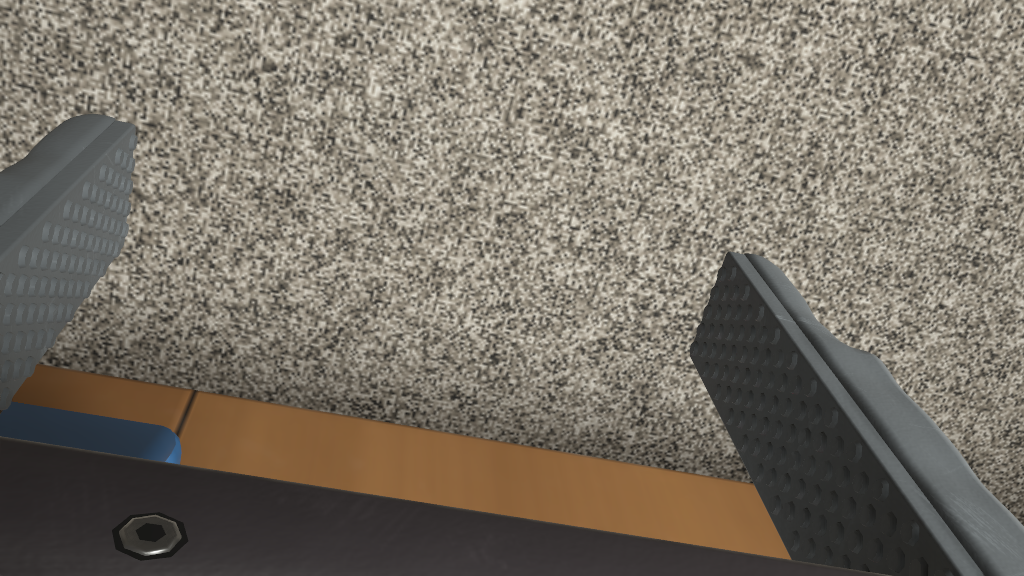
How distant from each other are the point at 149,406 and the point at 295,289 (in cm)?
63.5

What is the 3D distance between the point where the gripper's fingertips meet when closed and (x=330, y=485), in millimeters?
338

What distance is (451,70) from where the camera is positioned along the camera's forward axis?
3.464 ft

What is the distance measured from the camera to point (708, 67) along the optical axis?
42.46 inches

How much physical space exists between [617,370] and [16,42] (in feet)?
2.53

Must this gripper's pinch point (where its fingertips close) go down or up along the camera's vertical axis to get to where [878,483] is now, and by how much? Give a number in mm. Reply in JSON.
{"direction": "down", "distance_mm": 33}

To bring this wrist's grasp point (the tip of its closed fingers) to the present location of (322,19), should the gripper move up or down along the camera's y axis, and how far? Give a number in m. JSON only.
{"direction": "up", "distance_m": 0.274}

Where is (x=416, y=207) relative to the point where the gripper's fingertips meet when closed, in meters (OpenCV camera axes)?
(-0.095, -0.085, 0.932)

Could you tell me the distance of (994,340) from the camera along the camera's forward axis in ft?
4.13

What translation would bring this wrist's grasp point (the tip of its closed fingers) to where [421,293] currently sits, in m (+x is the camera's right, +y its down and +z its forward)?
(-0.093, 0.014, 0.978)

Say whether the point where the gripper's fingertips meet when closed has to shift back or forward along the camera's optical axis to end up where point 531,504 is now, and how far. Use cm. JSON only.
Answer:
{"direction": "forward", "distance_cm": 33.9}

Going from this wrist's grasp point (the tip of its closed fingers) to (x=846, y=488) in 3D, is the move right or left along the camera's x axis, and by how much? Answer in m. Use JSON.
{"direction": "right", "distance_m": 0.060}

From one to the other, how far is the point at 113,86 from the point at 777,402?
1019 millimetres

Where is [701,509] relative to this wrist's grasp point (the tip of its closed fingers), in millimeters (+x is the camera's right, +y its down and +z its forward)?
(124, 135, 376)

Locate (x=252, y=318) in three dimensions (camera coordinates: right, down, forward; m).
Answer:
(-0.309, 0.036, 1.158)

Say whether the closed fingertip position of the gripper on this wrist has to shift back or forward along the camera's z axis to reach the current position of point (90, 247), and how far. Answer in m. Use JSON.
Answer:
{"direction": "back", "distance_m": 0.031}

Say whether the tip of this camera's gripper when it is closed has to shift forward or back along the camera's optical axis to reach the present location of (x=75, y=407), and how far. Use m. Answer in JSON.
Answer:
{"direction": "forward", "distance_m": 0.316}

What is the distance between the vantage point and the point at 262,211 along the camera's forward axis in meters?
1.10

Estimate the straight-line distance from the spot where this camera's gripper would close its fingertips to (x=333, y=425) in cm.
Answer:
37.9

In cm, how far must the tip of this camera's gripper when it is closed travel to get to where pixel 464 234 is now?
95.4
